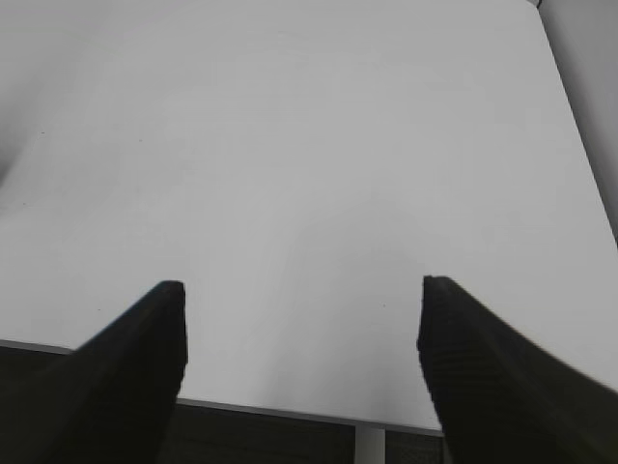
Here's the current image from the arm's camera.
Along the viewing direction, how far away is the spot at <204, 73>? A rough figure will do. Tell me briefly.
About 541 mm.
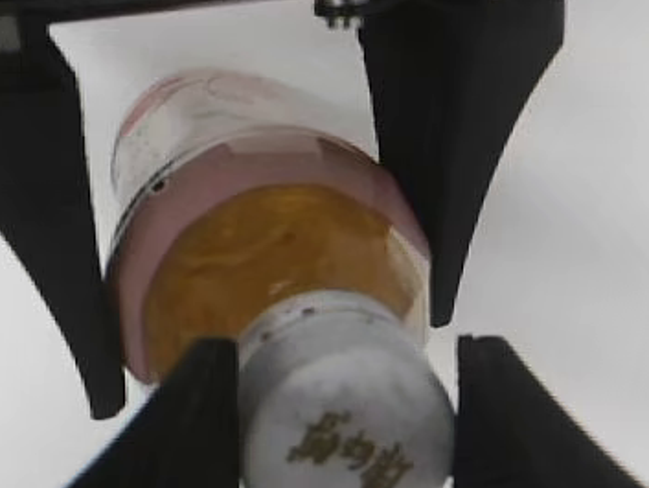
Along the viewing direction, how far away is the spot at <116, 457>? A rough figure will do. Tell me briefly.
About 90 mm.
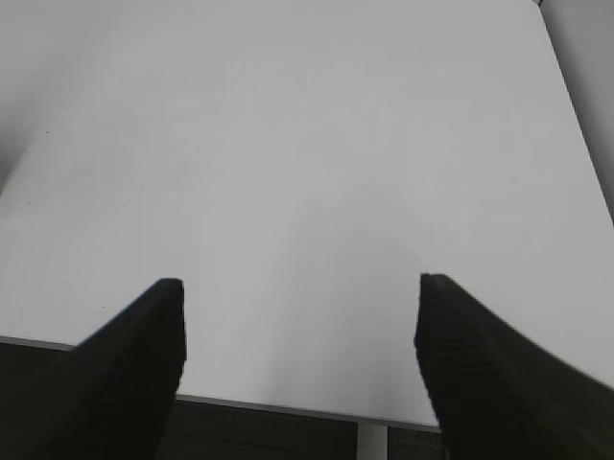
Along the viewing direction, how far away is the spot at <353, 318>? A rough figure will do. Tell me briefly.
About 378 mm.
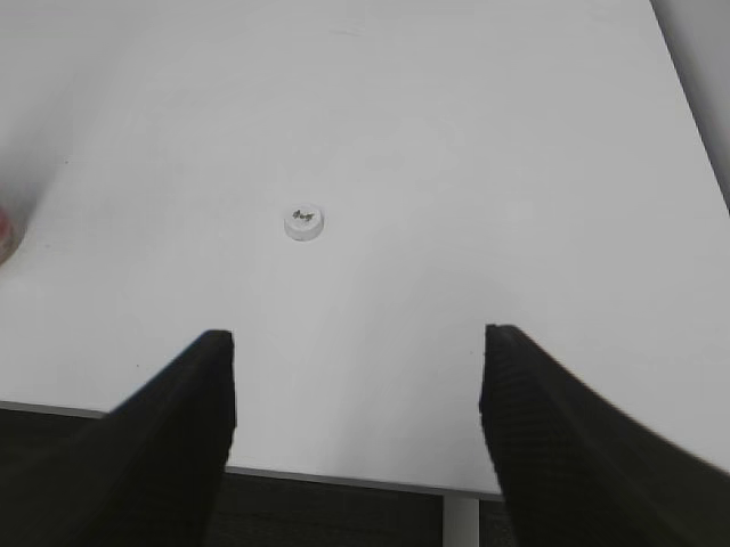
Along the viewing direction, how far away is the spot at <75, 503>? A rough figure will do. Tell me briefly.
About 63 mm.
